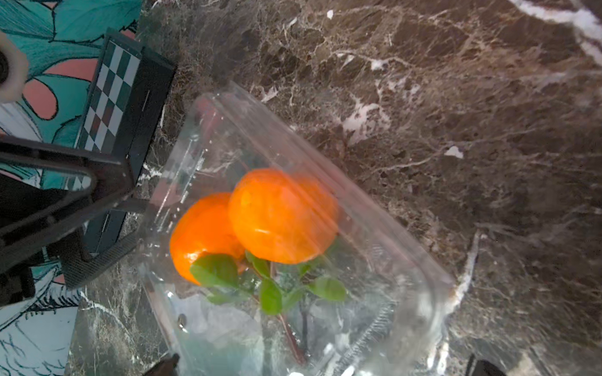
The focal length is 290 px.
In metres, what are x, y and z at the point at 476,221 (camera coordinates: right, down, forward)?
(0.088, 0.016, 0.139)

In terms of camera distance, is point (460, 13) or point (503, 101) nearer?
point (503, 101)

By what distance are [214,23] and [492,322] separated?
13.37 inches

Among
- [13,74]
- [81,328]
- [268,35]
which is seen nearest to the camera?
[13,74]

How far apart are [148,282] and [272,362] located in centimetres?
19.3

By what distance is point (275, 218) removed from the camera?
0.516 feet

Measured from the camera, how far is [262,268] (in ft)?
0.620

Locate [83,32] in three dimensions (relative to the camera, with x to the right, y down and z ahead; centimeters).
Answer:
(-30.5, -20.4, 44.7)

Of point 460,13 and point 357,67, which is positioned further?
point 357,67

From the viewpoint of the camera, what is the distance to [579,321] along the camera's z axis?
0.109 meters

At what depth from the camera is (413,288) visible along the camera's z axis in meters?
0.152

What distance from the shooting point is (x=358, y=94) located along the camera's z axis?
0.194 m

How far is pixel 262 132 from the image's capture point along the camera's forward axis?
0.247 metres

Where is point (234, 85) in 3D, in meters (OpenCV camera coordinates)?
(-0.061, -0.088, 0.281)

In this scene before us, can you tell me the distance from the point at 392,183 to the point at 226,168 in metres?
0.158

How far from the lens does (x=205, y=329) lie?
25.4cm

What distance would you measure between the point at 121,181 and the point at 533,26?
0.203 metres

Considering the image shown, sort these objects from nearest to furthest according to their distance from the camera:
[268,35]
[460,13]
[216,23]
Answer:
[460,13] < [268,35] < [216,23]

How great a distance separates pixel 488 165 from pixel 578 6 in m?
0.074

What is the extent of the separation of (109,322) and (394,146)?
40.1 cm

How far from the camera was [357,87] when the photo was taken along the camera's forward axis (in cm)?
19.6

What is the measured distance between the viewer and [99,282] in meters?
0.406

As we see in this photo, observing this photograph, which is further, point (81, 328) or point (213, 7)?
point (81, 328)
